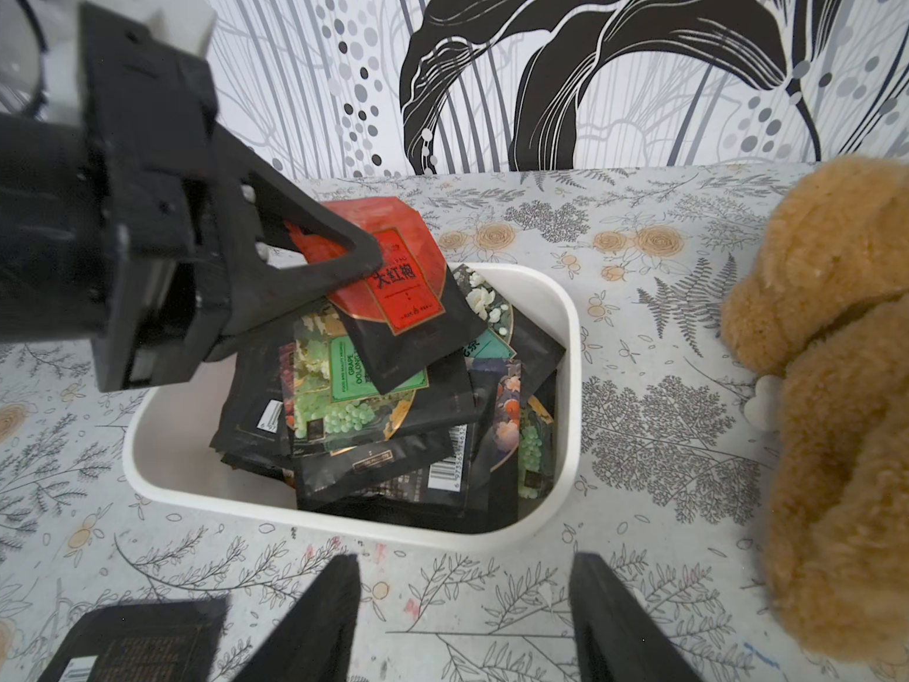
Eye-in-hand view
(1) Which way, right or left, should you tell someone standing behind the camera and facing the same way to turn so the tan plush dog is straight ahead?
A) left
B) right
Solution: B
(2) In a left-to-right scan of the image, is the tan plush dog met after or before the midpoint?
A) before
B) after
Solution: B
